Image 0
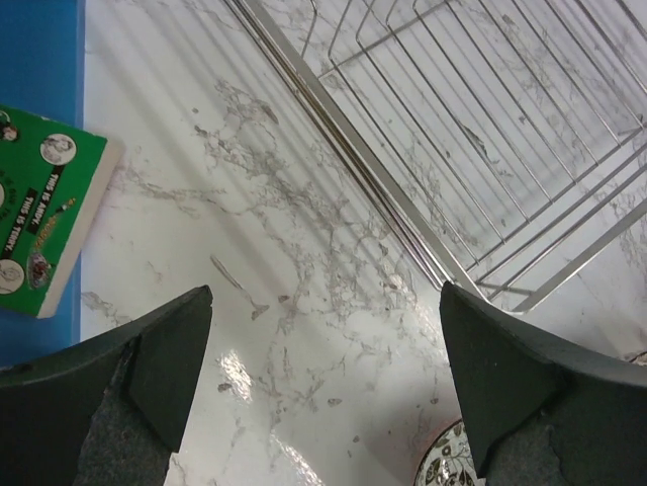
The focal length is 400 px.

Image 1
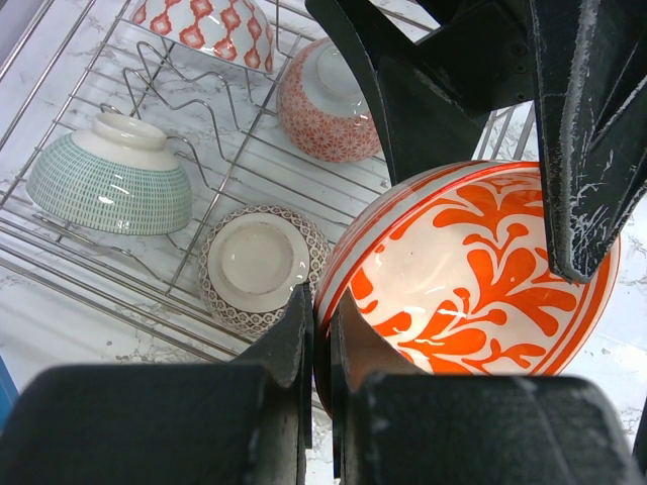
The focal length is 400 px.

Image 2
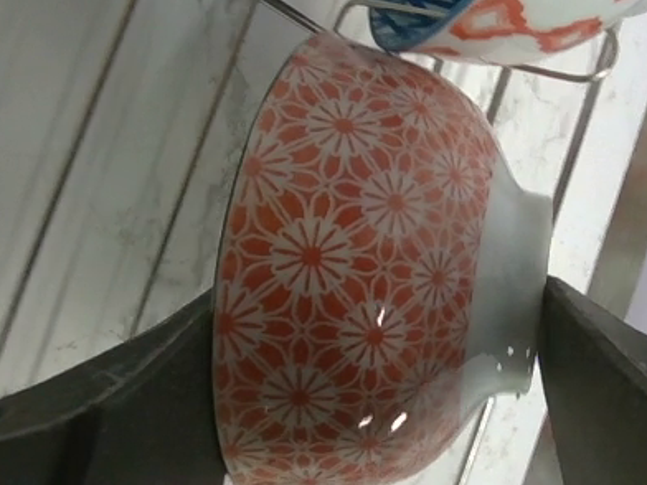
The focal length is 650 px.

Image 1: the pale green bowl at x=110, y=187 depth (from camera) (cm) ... 25.1
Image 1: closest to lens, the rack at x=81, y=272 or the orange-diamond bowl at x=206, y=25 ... orange-diamond bowl
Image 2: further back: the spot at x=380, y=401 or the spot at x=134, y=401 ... spot at x=380, y=401
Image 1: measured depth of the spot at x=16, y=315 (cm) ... 35.5
